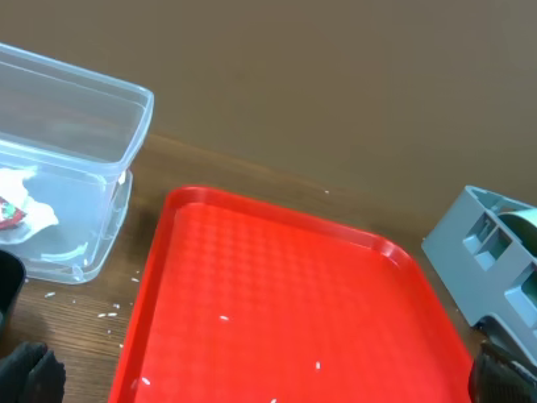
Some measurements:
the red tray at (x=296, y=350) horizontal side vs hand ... Right
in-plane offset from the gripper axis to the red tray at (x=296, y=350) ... 2.4 centimetres right, 17.6 centimetres down
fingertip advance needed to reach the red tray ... 18.8 centimetres
